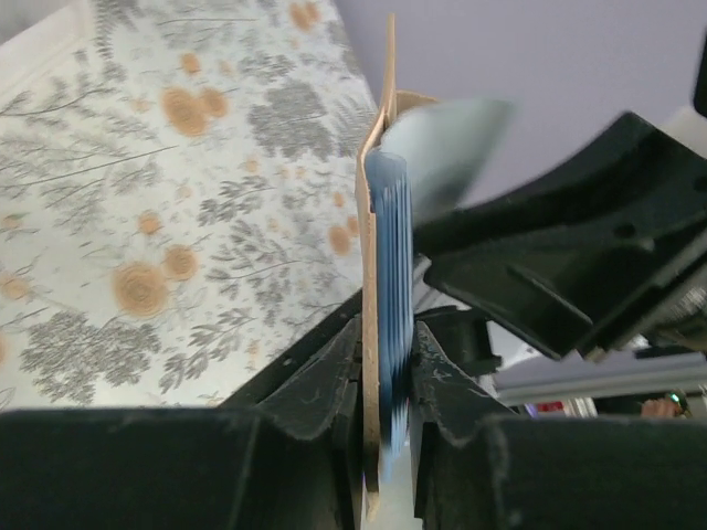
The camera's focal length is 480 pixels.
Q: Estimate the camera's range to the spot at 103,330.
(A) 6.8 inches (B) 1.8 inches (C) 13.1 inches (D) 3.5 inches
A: C
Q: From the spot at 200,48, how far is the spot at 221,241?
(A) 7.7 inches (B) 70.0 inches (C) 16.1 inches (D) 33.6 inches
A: A
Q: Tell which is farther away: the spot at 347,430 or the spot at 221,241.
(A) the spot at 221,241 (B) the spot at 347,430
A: A
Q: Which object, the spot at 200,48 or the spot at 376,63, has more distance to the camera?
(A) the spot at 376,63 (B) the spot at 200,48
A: A
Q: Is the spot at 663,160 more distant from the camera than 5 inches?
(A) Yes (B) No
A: A
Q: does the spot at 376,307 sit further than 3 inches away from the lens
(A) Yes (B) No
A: A
